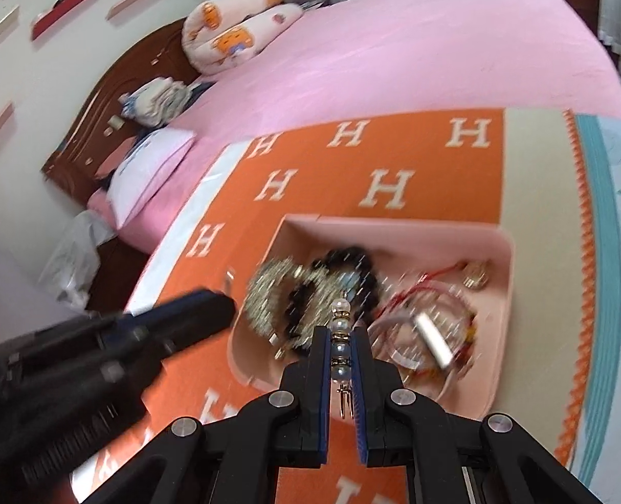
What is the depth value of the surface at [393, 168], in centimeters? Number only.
30.0
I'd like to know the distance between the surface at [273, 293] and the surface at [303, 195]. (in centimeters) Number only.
15.2
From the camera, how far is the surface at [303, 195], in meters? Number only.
0.346
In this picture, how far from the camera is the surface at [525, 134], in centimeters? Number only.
24.0
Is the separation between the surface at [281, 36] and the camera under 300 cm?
yes
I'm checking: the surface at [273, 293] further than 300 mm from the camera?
no
